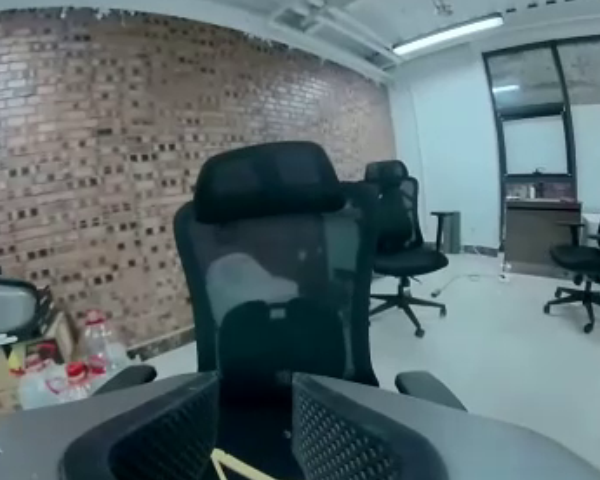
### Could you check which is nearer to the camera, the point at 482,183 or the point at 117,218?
The point at 117,218 sits closer.

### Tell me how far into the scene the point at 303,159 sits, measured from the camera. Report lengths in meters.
Depth: 0.73 metres.

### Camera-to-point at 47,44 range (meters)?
Roughly 1.29 metres from the viewpoint.

